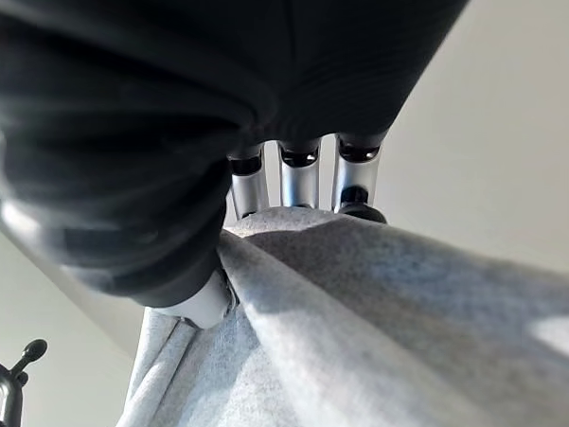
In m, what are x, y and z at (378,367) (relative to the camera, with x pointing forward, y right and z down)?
(0.091, 0.028, 0.047)

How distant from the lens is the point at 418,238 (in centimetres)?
11.0

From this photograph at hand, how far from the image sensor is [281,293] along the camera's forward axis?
10.1cm

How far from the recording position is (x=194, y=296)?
90mm

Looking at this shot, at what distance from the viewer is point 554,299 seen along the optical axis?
93 mm

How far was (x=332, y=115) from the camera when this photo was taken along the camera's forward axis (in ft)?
0.297

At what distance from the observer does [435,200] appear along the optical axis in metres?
0.559

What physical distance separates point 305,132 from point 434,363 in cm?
8.5

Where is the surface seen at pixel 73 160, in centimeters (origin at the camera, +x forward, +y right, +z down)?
(4.9, -3.5, -0.9)

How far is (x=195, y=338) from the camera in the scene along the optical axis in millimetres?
109

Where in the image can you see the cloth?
[374, 309]

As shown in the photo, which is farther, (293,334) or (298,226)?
(298,226)

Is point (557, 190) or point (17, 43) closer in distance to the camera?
point (17, 43)

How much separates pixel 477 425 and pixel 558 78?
571 mm

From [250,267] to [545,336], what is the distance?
0.307ft

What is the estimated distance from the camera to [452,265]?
0.105 m

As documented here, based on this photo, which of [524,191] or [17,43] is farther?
[524,191]

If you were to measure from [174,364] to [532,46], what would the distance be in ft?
2.034
